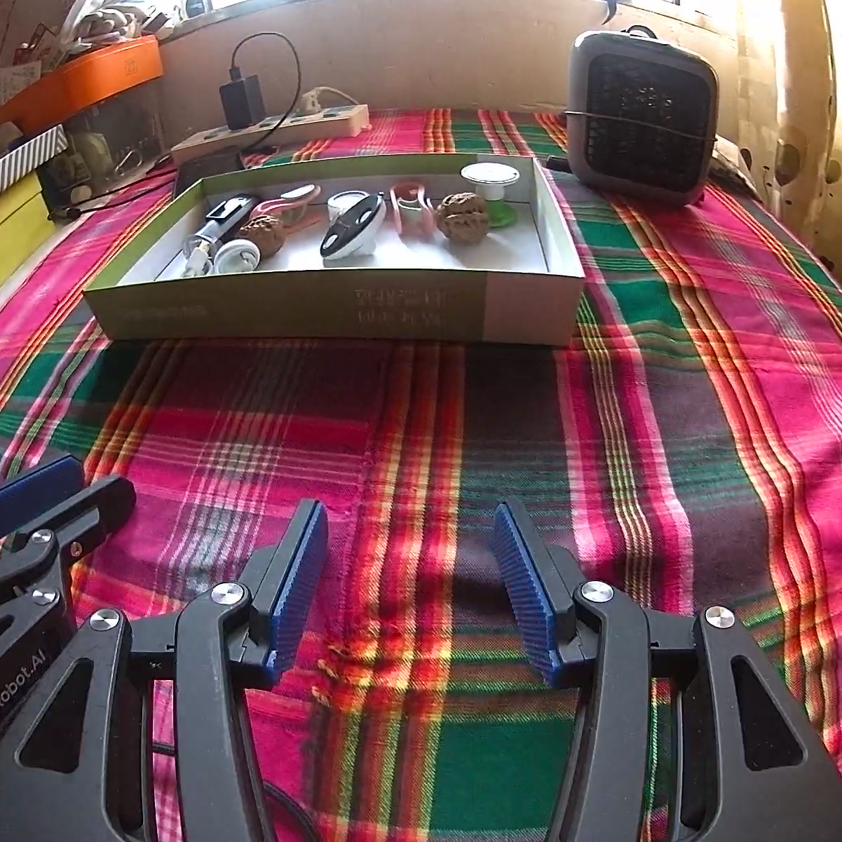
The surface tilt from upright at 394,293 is 1 deg.
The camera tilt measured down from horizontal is 53 deg.
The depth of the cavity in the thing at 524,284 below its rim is 34 millimeters.
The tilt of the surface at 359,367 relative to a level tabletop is 0 deg.
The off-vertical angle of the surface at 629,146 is 4 deg.
